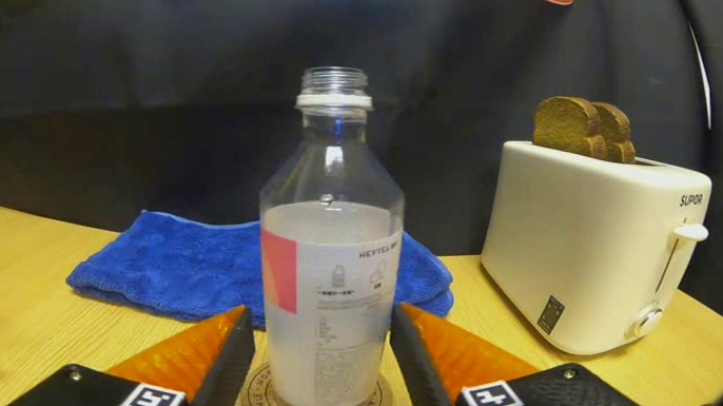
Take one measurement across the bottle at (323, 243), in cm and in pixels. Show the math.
True size ~ 4.9 cm
Endpoints: (261, 243), (401, 243)
Size in pixels = 401 - 261 = 140 px
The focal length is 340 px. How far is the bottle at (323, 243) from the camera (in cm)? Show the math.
Distance = focal length * true size / size in pixels = 340 * 4.9 / 140 = 11.9 cm
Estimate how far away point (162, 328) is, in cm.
21.9
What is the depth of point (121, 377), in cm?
7.2
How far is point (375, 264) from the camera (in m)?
0.11
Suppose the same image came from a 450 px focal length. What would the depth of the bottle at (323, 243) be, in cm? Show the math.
Distance = focal length * true size / size in pixels = 450 * 4.9 / 140 = 15.8 cm
